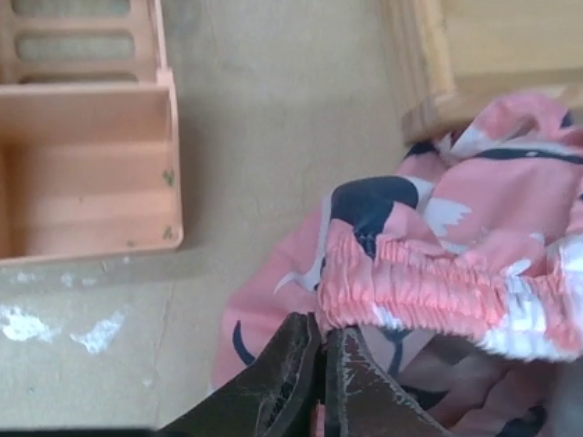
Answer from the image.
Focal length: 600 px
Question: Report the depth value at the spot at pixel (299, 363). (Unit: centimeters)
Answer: Around 10.5 cm.

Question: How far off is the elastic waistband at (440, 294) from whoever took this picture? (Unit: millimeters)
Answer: Around 148 mm.

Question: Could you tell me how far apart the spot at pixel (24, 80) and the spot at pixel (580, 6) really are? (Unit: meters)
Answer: Around 0.354 m.

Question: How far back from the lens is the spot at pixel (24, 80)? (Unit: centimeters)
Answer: Around 32.1 cm.

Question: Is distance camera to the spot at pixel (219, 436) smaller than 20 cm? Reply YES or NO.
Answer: YES.

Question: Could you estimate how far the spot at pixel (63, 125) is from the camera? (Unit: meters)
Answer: Around 0.288 m.

